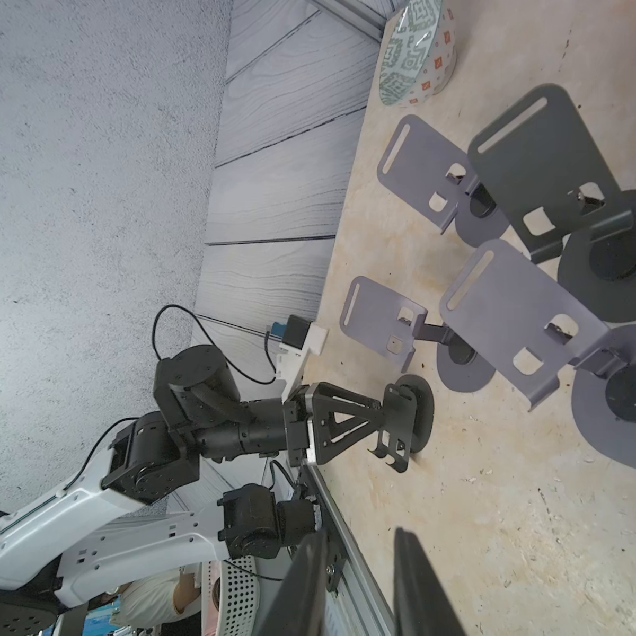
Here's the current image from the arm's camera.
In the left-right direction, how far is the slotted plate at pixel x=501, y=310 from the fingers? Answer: Right 0.080 m.
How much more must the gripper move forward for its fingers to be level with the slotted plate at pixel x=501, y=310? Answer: 0.131 m.
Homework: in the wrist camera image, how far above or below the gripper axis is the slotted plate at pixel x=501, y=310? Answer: Up 0.008 m.
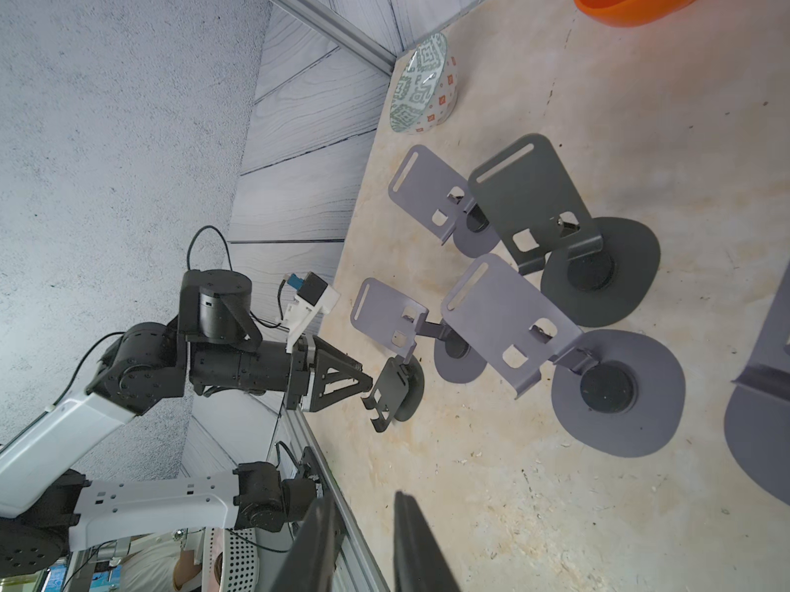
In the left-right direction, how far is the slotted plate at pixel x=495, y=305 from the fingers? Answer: Right 0.088 m.
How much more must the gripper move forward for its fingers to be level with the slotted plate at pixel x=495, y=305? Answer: 0.146 m.
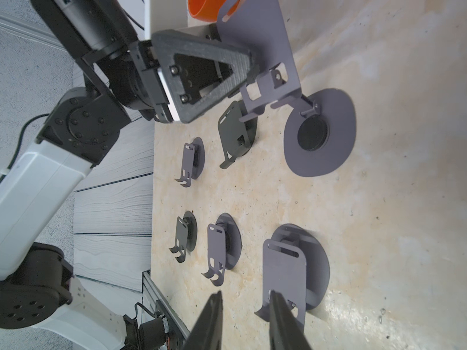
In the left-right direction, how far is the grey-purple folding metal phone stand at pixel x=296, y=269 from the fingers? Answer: Right 0.049 m.
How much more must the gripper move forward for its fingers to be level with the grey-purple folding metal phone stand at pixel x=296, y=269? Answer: 0.080 m.
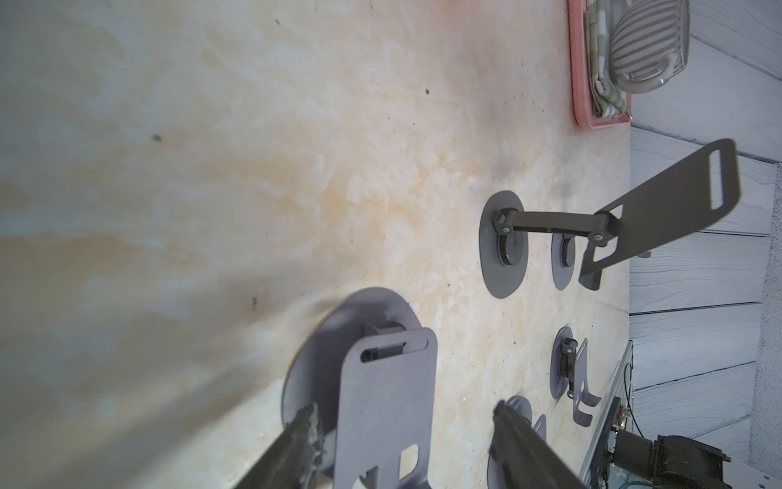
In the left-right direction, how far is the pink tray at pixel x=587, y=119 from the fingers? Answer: Right 0.225 m.
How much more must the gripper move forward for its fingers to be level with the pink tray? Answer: 0.302 m.
